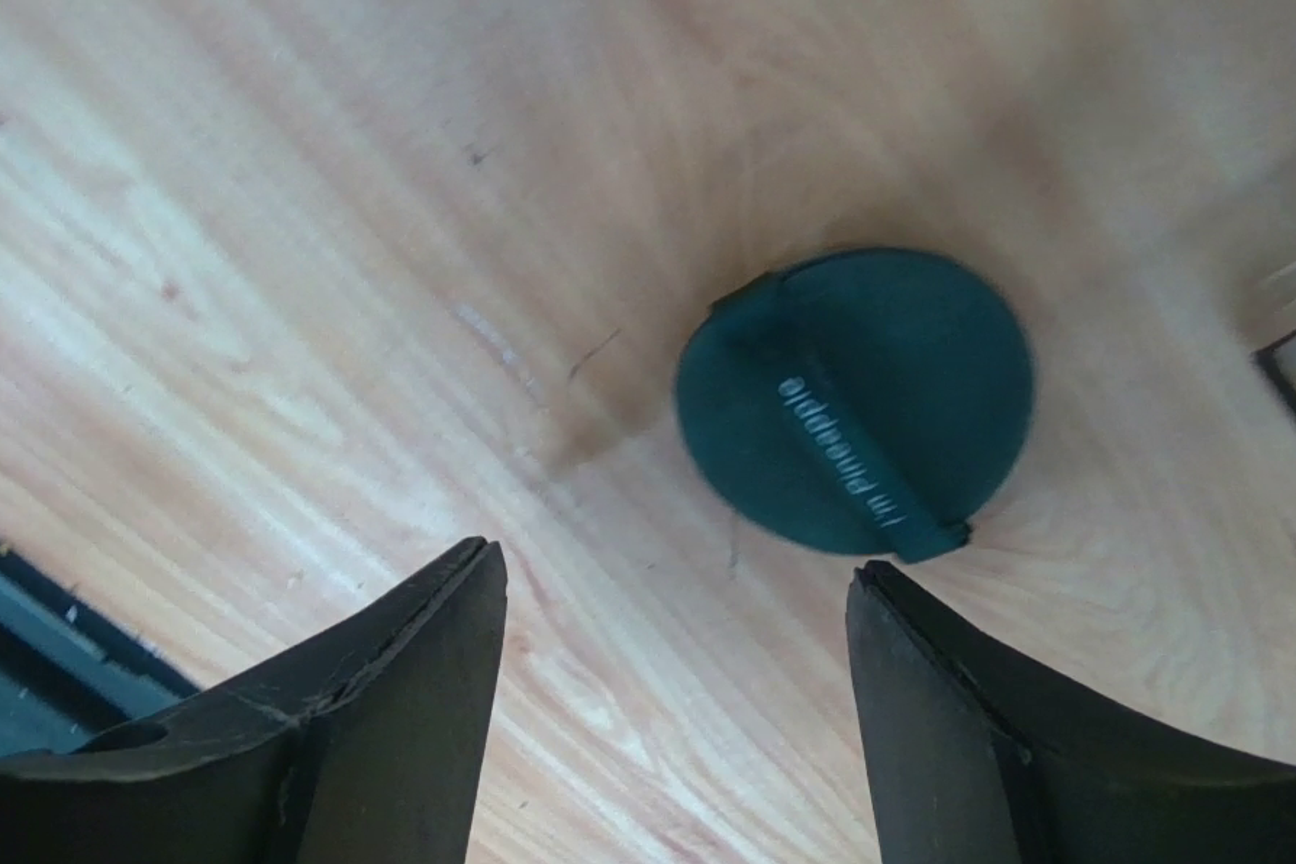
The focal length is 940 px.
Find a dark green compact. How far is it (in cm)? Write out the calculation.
Position in the image: (856, 402)
Endpoints: (676, 379), (1029, 420)
Size in pixels = sqrt((1029 - 676)^2 + (420 - 379)^2) = 355 px
True size ≈ 5.2 cm
Distance = focal length * true size / size in pixels = 940 * 5.2 / 355 = 13.8 cm
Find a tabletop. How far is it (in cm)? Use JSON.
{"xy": [196, 232], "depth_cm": 14.3}
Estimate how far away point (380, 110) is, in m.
0.128
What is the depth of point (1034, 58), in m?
0.113
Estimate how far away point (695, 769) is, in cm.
19.8
